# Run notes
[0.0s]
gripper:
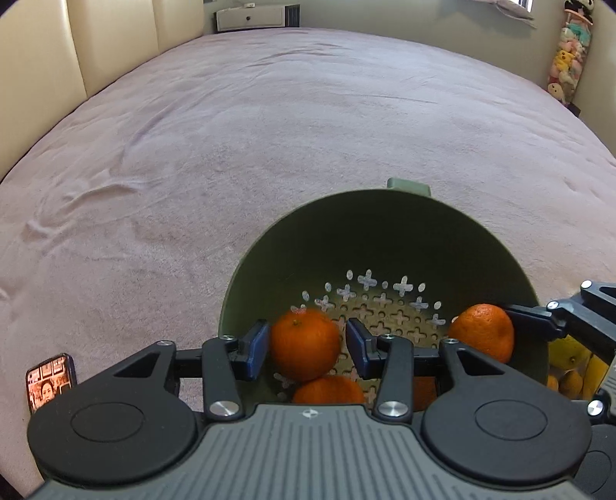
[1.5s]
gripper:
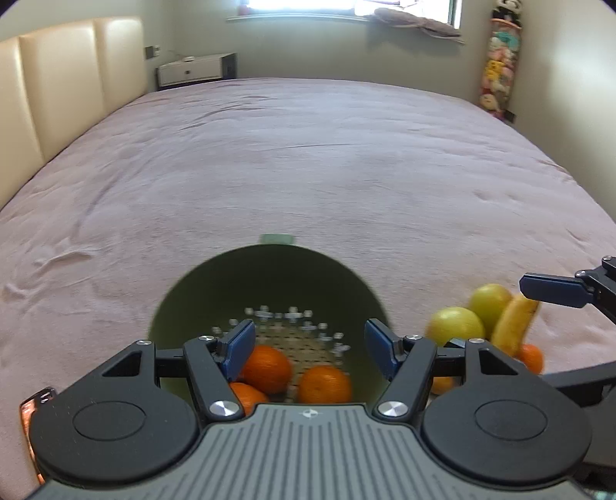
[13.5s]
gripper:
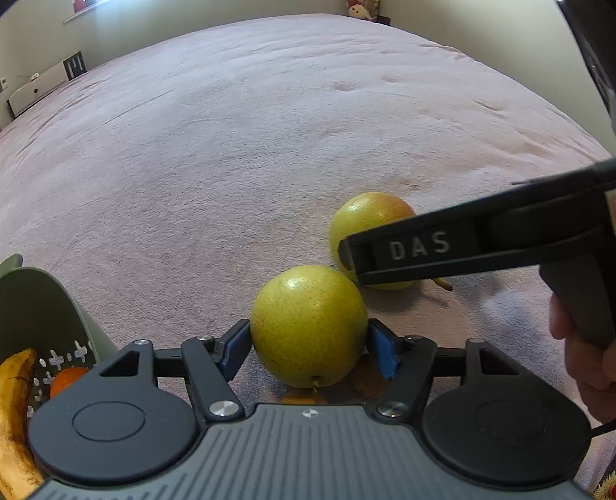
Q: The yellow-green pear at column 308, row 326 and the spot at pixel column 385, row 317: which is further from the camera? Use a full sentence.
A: Measured from the camera, the farther of the yellow-green pear at column 308, row 326 and the spot at pixel column 385, row 317 is the spot at pixel column 385, row 317.
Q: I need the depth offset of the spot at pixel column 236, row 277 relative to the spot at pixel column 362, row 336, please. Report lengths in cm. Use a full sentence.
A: Relative to the camera, the spot at pixel column 236, row 277 is deeper than the spot at pixel column 362, row 336 by 7.1 cm.
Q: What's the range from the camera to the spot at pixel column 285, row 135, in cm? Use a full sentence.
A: The spot at pixel column 285, row 135 is at a depth of 30.4 cm.
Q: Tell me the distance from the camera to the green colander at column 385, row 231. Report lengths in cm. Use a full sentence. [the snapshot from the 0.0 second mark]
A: Looking through the camera, the green colander at column 385, row 231 is about 21.4 cm away.
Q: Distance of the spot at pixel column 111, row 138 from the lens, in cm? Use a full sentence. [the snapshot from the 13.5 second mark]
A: The spot at pixel column 111, row 138 lies at roughly 34.7 cm from the camera.
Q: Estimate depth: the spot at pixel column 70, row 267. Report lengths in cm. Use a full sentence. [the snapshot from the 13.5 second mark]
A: The spot at pixel column 70, row 267 sits 20.5 cm from the camera.
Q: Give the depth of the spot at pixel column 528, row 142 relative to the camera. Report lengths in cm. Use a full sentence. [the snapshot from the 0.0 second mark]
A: The spot at pixel column 528, row 142 lies at roughly 44.9 cm from the camera.
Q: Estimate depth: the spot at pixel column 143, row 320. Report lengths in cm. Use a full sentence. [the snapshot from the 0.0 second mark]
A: The spot at pixel column 143, row 320 sits 21.3 cm from the camera.
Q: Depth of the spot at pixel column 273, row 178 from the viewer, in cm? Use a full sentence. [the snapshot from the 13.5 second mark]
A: The spot at pixel column 273, row 178 sits 25.9 cm from the camera.
